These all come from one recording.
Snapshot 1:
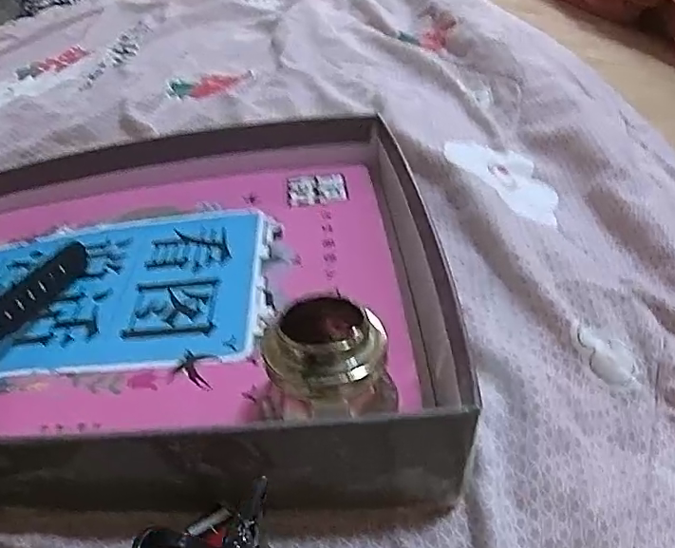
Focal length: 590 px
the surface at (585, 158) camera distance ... 0.337 meters
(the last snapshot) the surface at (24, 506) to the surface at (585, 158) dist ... 0.347 meters
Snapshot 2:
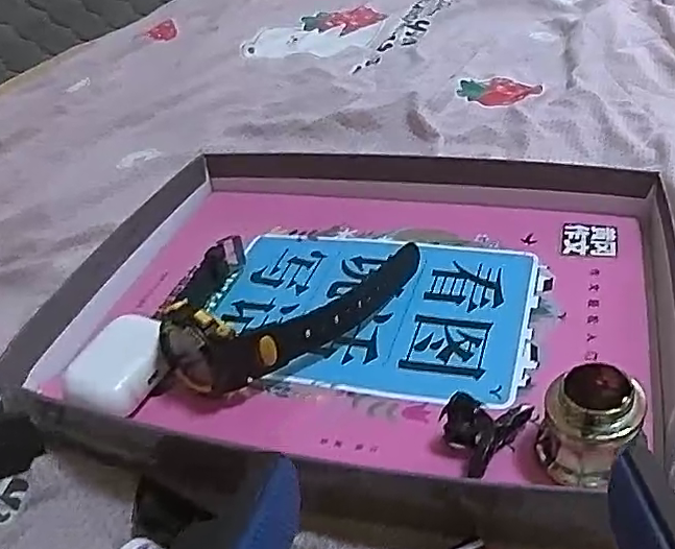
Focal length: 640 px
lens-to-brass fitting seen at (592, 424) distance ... 0.201 meters
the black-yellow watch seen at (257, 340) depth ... 0.270 meters
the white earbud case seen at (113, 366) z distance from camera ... 0.284 meters
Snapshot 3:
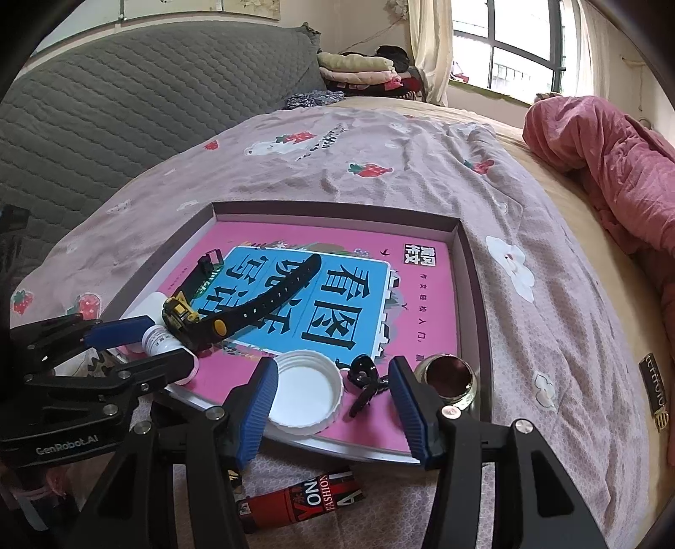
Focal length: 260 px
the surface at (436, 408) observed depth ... 0.077 meters
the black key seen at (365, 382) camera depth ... 0.144 meters
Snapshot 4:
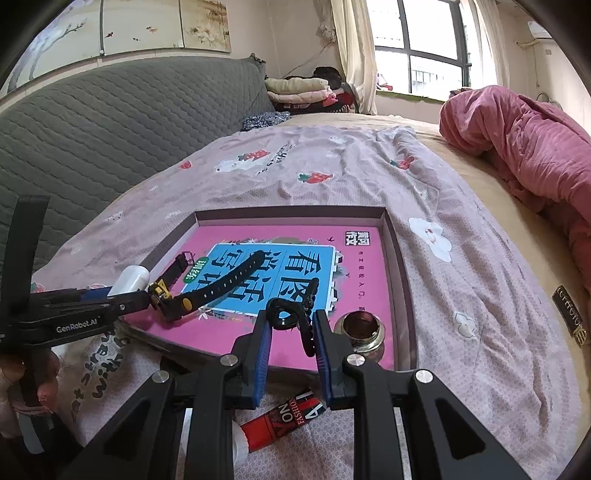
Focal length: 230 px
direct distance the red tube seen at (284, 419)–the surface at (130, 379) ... 0.164 meters
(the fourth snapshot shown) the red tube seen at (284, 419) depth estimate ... 0.132 meters
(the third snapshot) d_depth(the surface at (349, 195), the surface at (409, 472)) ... 0.214 meters
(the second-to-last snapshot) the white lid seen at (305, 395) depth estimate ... 0.142 meters
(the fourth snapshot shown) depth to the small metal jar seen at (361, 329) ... 0.145 meters
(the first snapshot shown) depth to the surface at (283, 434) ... 0.141 meters
